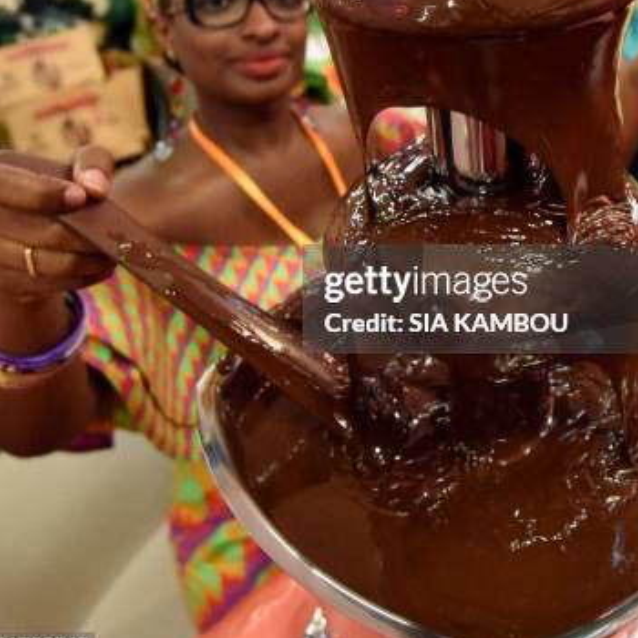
Q: distance between the wooden stirring stick at (208, 301) and the black-framed glasses at (243, 0)?
A. 0.47 m
B. 0.96 m
Answer: A.
How far does the camera sit from the wooden stirring stick?
A. 1.29 m
B. 0.89 m
Answer: B.
What's the depth of the black-framed glasses at (243, 0) in this frame?
A. 1.30 m
B. 0.34 m
C. 0.67 m
D. 2.53 m
Answer: A.
